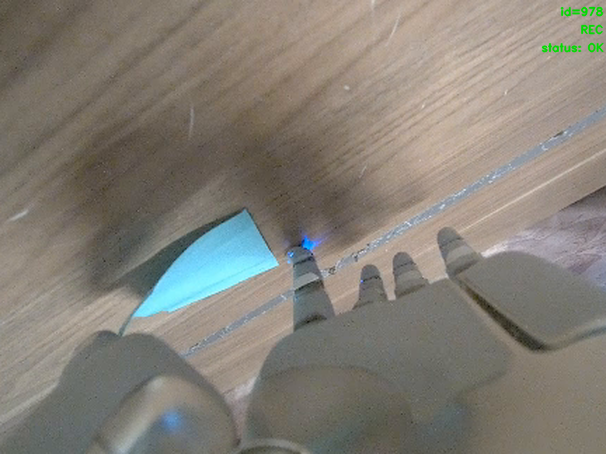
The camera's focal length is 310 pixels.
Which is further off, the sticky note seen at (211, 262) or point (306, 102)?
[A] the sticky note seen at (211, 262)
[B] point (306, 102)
A
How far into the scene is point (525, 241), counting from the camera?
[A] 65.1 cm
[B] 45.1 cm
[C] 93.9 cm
B
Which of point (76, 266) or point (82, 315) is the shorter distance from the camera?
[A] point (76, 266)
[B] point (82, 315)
A
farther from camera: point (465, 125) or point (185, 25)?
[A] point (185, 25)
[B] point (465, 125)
B
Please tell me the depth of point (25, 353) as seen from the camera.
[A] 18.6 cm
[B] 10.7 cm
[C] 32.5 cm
A
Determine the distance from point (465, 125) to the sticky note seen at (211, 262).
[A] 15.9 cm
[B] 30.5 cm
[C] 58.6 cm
A
